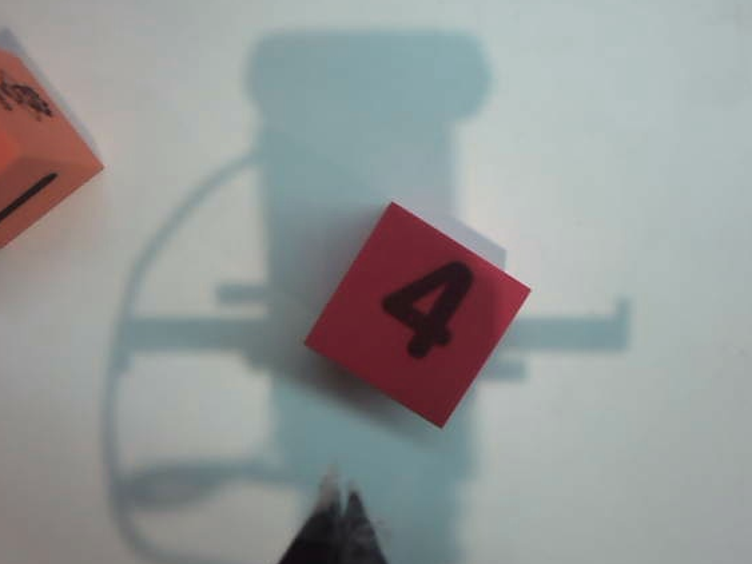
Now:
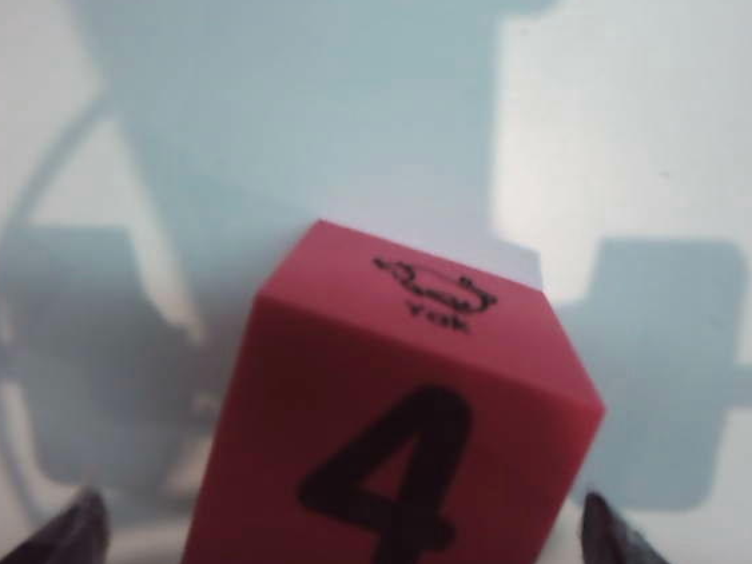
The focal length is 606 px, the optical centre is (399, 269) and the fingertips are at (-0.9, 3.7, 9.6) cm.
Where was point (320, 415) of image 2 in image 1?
[403, 265]
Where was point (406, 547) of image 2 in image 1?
[426, 341]
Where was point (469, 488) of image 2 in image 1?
[463, 316]
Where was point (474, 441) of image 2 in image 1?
[471, 293]
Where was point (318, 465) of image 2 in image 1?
[395, 290]
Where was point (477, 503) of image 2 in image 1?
[465, 324]
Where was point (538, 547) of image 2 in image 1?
[486, 357]
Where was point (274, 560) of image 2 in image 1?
[359, 338]
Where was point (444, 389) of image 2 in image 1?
[463, 265]
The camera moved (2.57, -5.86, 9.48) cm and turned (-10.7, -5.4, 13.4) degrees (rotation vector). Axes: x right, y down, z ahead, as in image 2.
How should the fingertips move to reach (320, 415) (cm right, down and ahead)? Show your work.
Same point in image 1: (403, 265)
Lens distortion: small
Without the rotation = (403, 265) rotated by (10.7, 5.4, -13.4) degrees = (446, 143)
Shift in y = 143 - 415 = -272 px
Pixels from centre = 143 - 269 = -126 px
Depth = (focal length * move down - pixels from centre * move ahead) / shift = (606 * (-5.86) - (-126) * 9.48) / (-272) = (-3551.16 - (-1194.48)) / (-272) = -2356.68 / (-272) = 8.7 cm
Right of the camera = (x - centre x) * depth / focal length = (320 - 399) * 8.7 / 606 = -1.1 cm
Down from the camera = (y - centre y) * depth / focal length = (415 - 269) * 8.7 / 606 = 2.1 cm
From the fingertips = (right, down, depth) - fingertips = (-1.1, 2.1, 8.7) - (-0.9, 3.7, 9.6) = (-0.2, -1.6, -0.9) cm
If I closed now, would that point be between the fingertips? no
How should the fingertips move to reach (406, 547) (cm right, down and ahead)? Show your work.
Same point in image 1: (426, 341)
Lens distortion: small
Without the rotation = (426, 341) rotated by (10.7, 5.4, -13.4) degrees = (486, 214)
Shift in y = 214 - 547 = -333 px
Pixels from centre = 214 - 269 = -55 px
Depth = (focal length * move down - pixels from centre * move ahead) / shift = (606 * (-5.86) - (-55) * 9.48) / (-333) = (-3551.16 - (-521.4)) / (-333) = -3029.76 / (-333) = 9.1 cm
Right of the camera = (x - centre x) * depth / focal length = (406 - 399) * 9.1 / 606 = 0.1 cm
Down from the camera = (y - centre y) * depth / focal length = (547 - 269) * 9.1 / 606 = 4.2 cm
From the fingertips = (right, down, depth) - fingertips = (0.1, 4.2, 9.1) - (-0.9, 3.7, 9.6) = (1.0, 0.5, -0.5) cm
If I closed now, would that point be between the fingertips? yes
